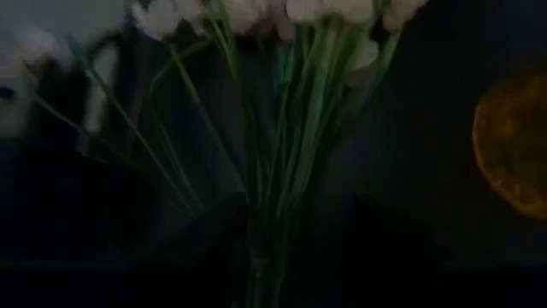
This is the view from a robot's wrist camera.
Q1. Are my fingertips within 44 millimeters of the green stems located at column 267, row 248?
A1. yes

